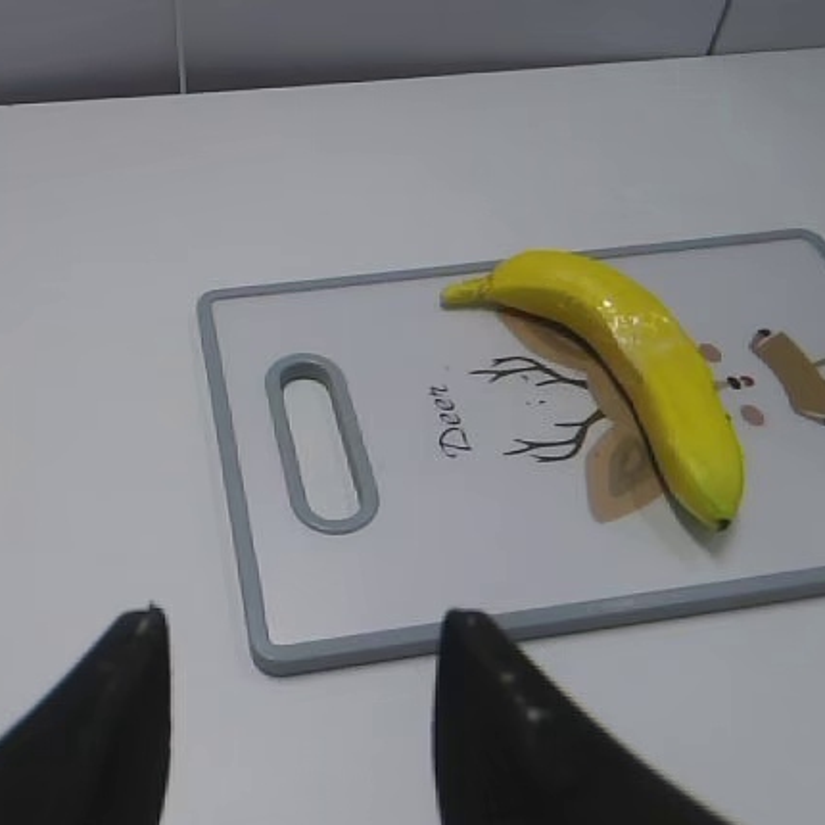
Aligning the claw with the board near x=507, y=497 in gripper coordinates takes 0.096 m to the right and 0.102 m down.
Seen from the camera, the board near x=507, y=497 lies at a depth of 0.420 m.
